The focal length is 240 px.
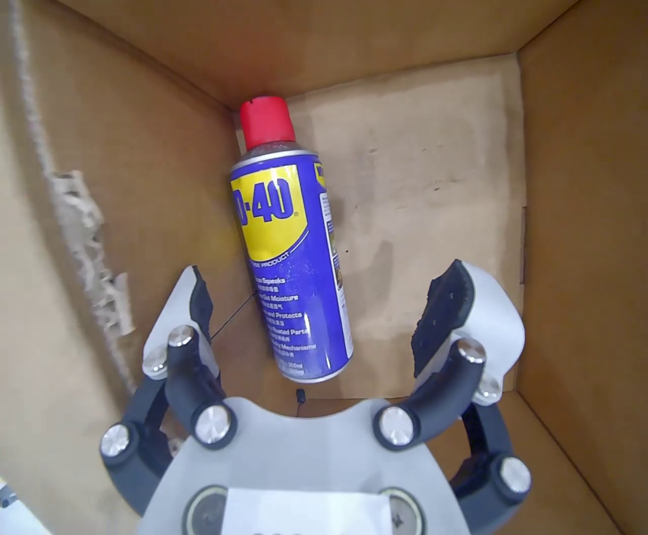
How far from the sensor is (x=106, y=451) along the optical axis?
0.197 feet

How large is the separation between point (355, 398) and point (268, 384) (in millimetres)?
111

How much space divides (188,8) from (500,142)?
21.6 centimetres

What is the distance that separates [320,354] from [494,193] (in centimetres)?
18.7

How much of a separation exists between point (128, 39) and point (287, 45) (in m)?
0.079

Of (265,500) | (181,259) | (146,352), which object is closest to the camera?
(265,500)

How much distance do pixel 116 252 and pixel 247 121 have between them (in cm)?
11.6

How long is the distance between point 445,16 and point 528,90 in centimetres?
9.6

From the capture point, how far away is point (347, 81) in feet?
0.589

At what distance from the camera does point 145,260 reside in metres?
0.106

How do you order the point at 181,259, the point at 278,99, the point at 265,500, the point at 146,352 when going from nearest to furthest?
the point at 265,500
the point at 146,352
the point at 181,259
the point at 278,99

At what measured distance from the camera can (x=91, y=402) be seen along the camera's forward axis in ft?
0.264

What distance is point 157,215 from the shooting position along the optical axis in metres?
0.115

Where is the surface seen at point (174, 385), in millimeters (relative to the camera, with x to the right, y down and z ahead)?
(-41, 37, 69)

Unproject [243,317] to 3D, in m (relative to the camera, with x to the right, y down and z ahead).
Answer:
(-0.054, 0.044, 0.180)

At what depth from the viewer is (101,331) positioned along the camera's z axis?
84mm

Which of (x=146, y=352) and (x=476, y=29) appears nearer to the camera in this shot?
(x=146, y=352)

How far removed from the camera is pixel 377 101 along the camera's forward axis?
0.181 m

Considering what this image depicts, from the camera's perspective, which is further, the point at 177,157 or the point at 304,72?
the point at 304,72

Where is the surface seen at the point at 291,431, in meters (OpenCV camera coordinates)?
(-0.006, 0.041, 0.056)

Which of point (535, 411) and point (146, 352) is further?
point (535, 411)

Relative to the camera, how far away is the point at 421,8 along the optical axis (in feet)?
0.368

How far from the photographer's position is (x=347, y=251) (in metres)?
0.218
